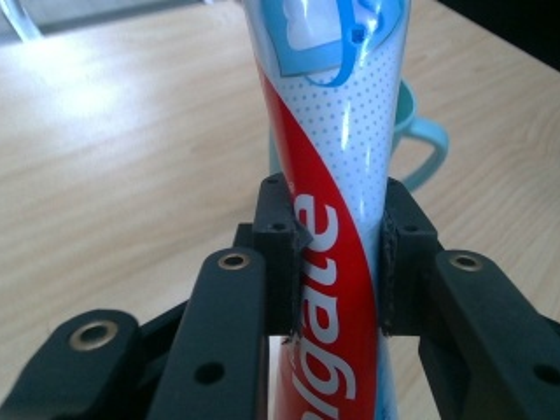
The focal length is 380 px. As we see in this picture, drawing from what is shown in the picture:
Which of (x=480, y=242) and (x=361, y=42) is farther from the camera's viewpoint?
(x=480, y=242)

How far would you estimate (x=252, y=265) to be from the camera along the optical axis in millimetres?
73

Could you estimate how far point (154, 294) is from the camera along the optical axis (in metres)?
0.24

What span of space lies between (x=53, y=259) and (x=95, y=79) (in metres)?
0.19

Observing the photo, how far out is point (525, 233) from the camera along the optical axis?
0.30 meters

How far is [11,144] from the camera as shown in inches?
11.75

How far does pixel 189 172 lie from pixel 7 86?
18.1 centimetres

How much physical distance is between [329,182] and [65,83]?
354mm

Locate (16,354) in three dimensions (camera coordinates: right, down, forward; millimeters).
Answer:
(-141, 77, 212)

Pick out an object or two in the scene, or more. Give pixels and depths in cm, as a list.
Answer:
- toothpaste tube (336, 165): 7.6 cm

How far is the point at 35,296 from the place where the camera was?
23.1cm

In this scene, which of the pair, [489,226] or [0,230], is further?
[489,226]

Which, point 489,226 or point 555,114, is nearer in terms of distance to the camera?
point 489,226

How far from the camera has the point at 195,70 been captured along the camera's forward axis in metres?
0.38

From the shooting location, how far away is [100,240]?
25.8 cm

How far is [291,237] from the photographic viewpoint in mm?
78

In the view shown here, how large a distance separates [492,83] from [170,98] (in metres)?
0.37

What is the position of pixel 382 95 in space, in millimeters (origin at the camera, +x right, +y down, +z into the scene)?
(21, -23, 75)
